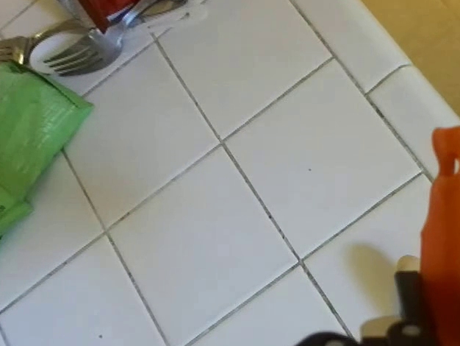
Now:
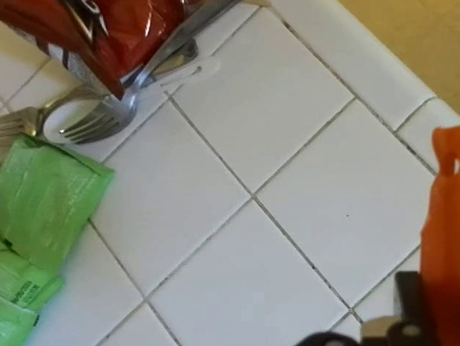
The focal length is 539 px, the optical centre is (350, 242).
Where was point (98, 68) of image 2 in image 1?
[87, 1]
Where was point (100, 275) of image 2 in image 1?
[66, 204]
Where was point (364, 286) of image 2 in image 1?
[316, 239]
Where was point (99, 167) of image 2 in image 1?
[78, 100]
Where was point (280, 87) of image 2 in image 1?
[262, 40]
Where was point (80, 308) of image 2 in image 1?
[43, 234]
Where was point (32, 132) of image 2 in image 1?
[20, 60]
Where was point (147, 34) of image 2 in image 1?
out of view
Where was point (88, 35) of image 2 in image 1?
out of view
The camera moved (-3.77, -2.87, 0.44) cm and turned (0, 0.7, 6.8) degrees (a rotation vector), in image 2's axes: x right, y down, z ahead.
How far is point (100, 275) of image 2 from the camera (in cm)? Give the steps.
In image 1: (66, 204)
Lens distortion: small
Without the rotation = (66, 204) rotated by (0, -0.7, -6.8) degrees = (55, 238)
Disparity in x = 55 - 100 = -45 px
Pixels from centre = 55 - 350 = -295 px
Depth = (focal length * move right - pixels from centre * move ahead) / disparity = (539 * (-3.77) - (-295) * 0.44) / (-45) = (-2032.03 - (-129.8)) / (-45) = -1902.23 / (-45) = 42.3 cm
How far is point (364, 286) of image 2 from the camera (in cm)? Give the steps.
In image 1: (316, 239)
Lens distortion: small
Without the rotation = (316, 239) rotated by (0, -0.7, -6.8) degrees = (309, 243)
Disparity in x = 309 - 364 = -55 px
Pixels from centre = 309 - 350 = -41 px
Depth = (focal length * move right - pixels from centre * move ahead) / disparity = (539 * (-3.77) - (-41) * 0.44) / (-55) = (-2032.03 - (-18.04)) / (-55) = -2013.99 / (-55) = 36.6 cm
